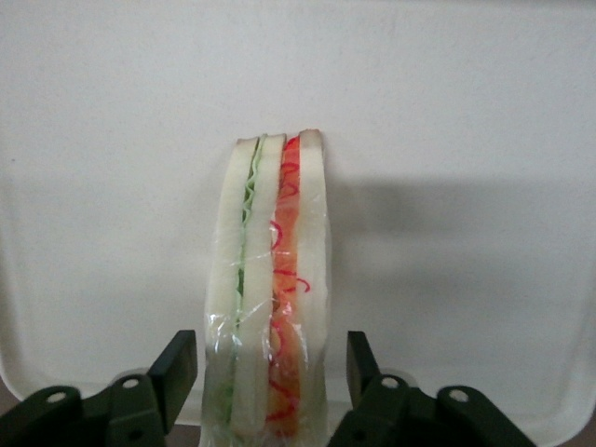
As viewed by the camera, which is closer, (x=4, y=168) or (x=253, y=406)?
(x=253, y=406)

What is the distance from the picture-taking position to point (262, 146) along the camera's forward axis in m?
0.184

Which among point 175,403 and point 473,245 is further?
point 473,245

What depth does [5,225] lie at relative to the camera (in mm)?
216

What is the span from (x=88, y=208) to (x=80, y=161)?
0.089 feet

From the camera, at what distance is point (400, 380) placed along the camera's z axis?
0.369 ft

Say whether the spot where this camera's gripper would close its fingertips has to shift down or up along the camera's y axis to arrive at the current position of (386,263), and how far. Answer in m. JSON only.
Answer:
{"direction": "up", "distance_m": 0.032}

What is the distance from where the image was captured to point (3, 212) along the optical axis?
21.4cm

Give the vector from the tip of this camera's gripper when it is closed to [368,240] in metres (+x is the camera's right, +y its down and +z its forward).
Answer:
(0.051, -0.045, 0.045)

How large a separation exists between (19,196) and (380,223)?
21.1 cm

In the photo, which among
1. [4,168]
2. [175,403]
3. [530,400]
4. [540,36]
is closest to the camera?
[175,403]

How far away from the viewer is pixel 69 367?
0.797 ft

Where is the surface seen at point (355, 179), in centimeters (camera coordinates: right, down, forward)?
(3.0, -2.7, 19.9)

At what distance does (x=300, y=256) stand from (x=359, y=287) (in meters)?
0.090

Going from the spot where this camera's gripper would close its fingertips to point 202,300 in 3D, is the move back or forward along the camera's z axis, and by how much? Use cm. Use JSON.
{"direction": "forward", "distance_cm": 5.9}

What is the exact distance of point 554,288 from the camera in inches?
8.29

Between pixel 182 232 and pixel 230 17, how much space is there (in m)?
0.118

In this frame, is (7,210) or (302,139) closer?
(302,139)

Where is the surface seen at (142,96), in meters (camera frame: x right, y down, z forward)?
(-0.085, -0.071, 0.192)

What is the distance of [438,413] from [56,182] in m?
0.223

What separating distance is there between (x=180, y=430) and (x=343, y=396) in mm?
120

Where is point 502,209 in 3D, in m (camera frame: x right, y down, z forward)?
(0.112, -0.010, 0.199)

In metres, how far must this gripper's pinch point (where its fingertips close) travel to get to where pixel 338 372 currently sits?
0.089

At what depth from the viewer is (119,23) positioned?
183mm

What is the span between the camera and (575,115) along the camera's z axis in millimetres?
185

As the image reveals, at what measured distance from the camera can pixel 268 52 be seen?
0.184 metres

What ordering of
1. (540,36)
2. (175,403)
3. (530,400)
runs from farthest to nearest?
1. (530,400)
2. (540,36)
3. (175,403)
